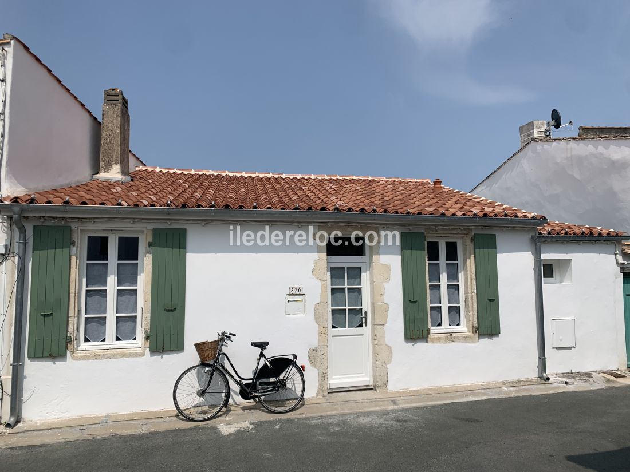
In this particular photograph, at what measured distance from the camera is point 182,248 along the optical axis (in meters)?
5.87

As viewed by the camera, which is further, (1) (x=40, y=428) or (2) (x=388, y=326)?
(2) (x=388, y=326)

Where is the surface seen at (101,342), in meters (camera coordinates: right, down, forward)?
(-2.89, 1.44, 5.65)

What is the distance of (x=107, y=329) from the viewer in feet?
18.6

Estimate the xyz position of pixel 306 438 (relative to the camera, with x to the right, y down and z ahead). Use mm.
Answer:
(-94, 2287, 4703)

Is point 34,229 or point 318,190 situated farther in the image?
point 318,190

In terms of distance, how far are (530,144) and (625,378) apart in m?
6.77

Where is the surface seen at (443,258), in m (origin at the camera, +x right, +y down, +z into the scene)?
(2.15, 0.38, 7.00)

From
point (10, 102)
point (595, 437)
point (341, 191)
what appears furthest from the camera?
point (341, 191)

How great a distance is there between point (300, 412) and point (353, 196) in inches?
149

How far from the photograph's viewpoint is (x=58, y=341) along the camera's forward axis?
5.37 metres

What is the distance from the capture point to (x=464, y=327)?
6.93 metres

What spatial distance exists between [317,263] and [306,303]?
624mm

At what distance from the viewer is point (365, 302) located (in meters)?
6.64

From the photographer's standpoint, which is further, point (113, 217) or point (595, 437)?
point (113, 217)

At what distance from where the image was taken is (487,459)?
4.11 metres

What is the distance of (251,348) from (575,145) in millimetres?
9984

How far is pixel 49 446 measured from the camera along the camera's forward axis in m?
4.58

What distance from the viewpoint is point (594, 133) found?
12.6 m

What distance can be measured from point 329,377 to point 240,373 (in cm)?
139

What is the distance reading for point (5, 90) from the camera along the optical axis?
18.2 feet

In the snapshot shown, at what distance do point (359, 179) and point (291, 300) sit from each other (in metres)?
4.35

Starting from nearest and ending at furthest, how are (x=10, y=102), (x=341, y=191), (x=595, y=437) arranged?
(x=595, y=437)
(x=10, y=102)
(x=341, y=191)
